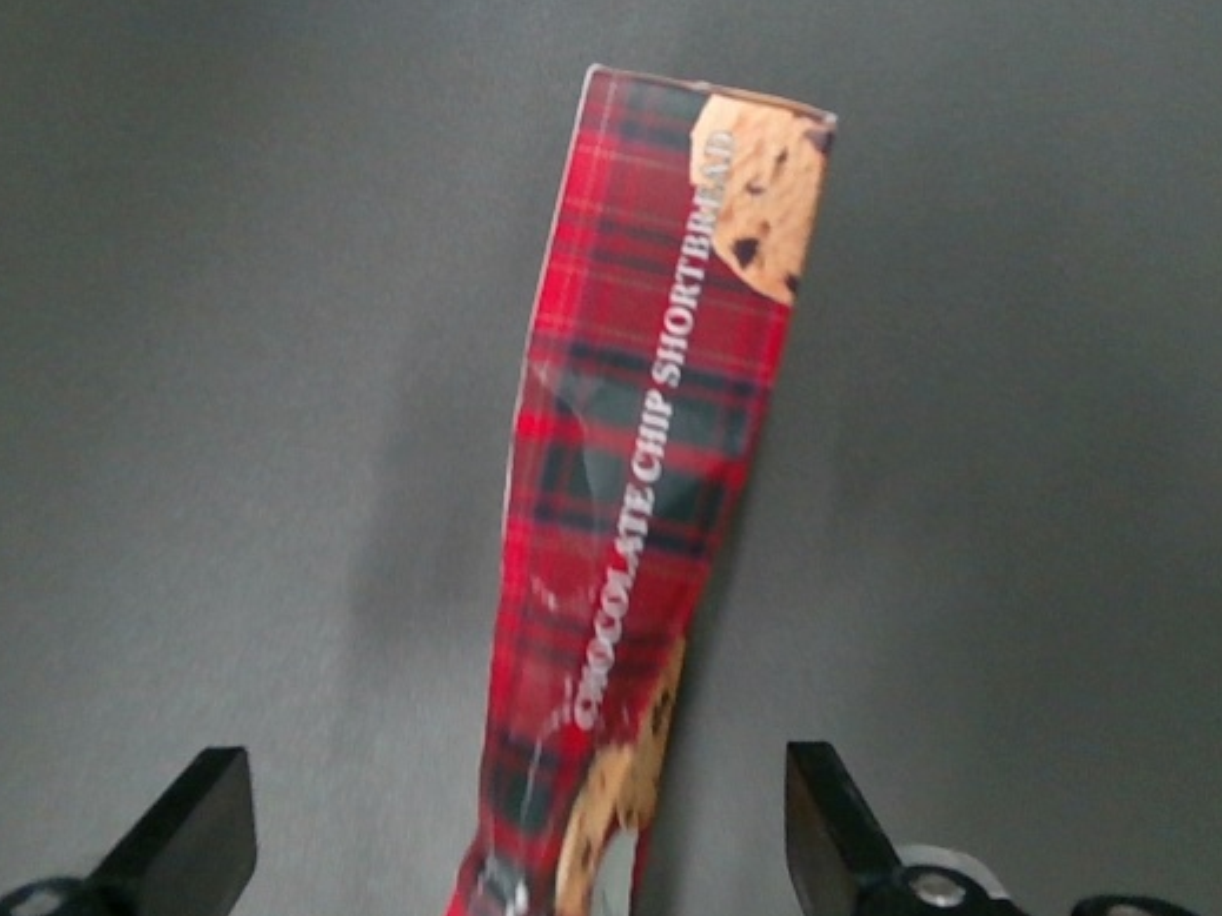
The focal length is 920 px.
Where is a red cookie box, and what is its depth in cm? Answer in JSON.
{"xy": [641, 561], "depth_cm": 13.2}
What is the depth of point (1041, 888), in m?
0.201
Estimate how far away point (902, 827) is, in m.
0.202
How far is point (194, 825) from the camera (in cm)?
12.7
